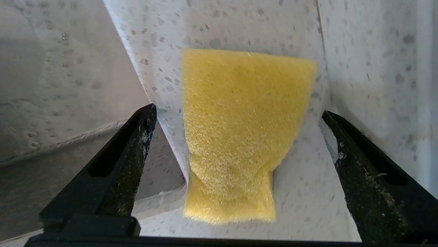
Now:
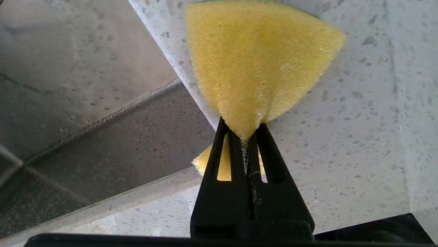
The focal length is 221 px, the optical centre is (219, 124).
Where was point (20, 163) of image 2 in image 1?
out of view
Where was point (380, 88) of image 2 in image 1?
[314, 139]
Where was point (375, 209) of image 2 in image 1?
out of view
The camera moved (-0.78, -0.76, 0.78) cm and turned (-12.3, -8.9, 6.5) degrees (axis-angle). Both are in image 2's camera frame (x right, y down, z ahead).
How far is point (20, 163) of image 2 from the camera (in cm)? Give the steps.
In image 1: out of view, so can't triangulate
Estimated depth: about 45.7 cm
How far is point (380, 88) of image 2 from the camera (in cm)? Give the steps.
In image 1: (314, 139)
Lens distortion: small
Corrected for the turn = (314, 139) rotated by (12.3, 8.9, -6.5) degrees = (358, 76)
Parallax in x = 358 - 380 = -22 px
Pixels from centre = 358 - 219 = 139 px
Depth = (focal length * move right - pixels from centre * move ahead) / parallax = (221 * (-0.78) - 139 * 0.78) / (-22) = (-172.38 - 108.42) / (-22) = -280.8 / (-22) = 12.8 cm
